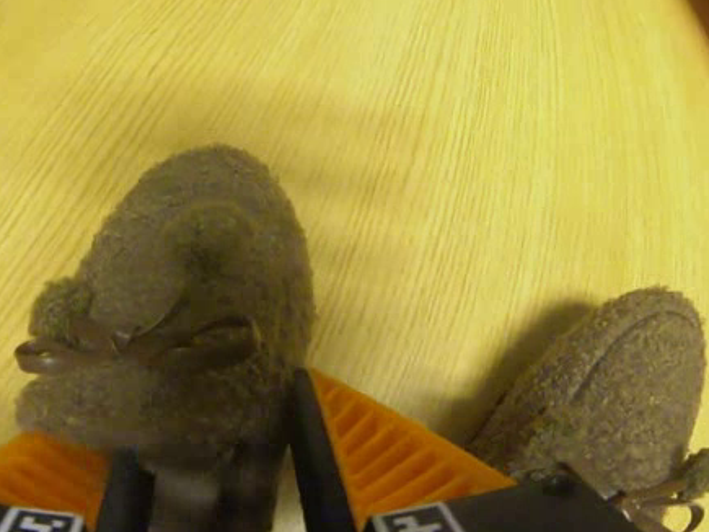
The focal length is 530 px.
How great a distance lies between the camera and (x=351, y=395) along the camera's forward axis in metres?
0.141

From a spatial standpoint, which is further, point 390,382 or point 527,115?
point 527,115

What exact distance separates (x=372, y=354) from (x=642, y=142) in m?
0.209

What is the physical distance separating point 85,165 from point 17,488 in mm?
184

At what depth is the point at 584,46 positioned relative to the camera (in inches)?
11.75

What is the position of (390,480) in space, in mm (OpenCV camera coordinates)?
(9, 49, 99)

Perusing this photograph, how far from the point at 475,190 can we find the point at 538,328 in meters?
0.078

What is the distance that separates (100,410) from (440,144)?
0.663 ft

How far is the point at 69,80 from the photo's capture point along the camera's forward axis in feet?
0.765

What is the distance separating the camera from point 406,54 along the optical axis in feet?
0.889

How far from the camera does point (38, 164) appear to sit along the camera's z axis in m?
0.214

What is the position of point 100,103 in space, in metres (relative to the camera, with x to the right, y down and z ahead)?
(-0.125, -0.090, 0.231)

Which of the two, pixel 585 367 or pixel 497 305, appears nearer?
pixel 585 367

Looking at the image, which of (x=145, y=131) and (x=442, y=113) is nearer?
(x=145, y=131)

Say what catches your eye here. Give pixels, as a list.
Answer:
- fuzzy brown slipper [171, 301]

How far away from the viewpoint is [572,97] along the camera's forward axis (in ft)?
0.914

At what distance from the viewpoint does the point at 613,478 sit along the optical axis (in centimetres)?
13.8

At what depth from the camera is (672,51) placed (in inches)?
12.49
